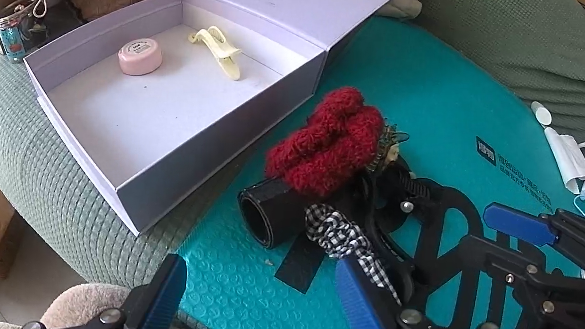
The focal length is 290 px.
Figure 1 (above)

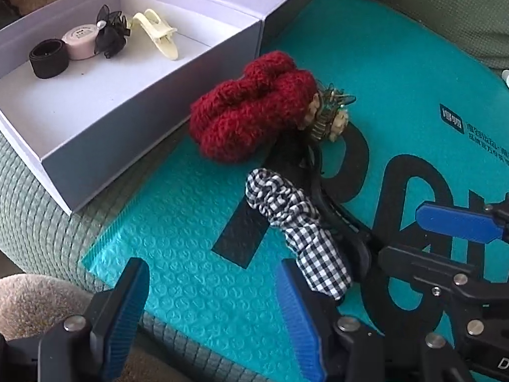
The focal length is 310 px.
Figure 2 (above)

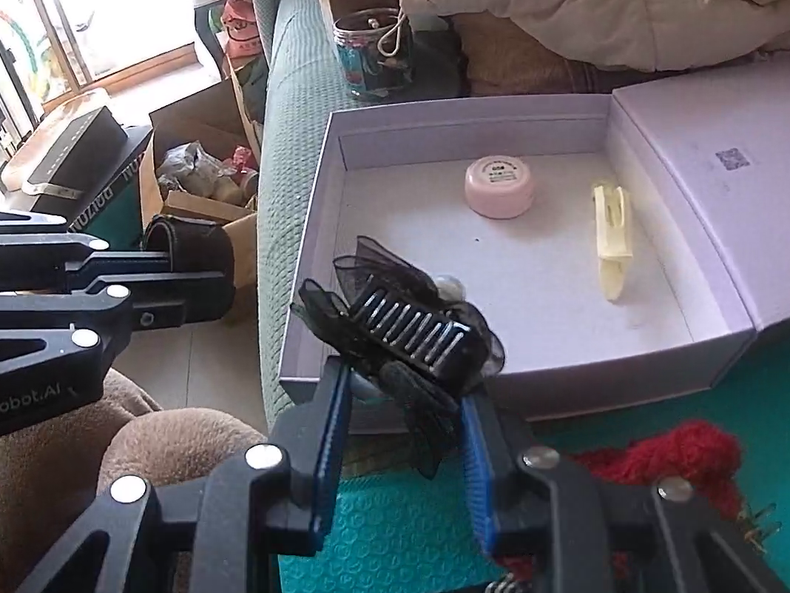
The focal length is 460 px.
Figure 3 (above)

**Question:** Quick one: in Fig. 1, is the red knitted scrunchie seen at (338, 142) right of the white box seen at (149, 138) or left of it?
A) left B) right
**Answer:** B

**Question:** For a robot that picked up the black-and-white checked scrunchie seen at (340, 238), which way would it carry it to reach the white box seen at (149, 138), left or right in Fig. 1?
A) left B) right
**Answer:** A

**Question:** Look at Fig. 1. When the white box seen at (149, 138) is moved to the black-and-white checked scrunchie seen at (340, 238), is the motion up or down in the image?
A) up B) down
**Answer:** B

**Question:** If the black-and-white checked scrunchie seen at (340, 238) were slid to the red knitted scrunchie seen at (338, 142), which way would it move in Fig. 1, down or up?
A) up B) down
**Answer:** A

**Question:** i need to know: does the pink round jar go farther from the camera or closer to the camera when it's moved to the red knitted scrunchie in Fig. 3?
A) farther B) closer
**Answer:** B

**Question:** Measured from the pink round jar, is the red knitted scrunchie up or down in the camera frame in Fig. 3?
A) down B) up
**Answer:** A

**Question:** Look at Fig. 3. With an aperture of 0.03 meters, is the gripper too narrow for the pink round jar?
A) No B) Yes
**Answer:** B

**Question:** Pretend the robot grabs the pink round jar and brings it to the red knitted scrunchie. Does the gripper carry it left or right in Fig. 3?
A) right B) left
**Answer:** A

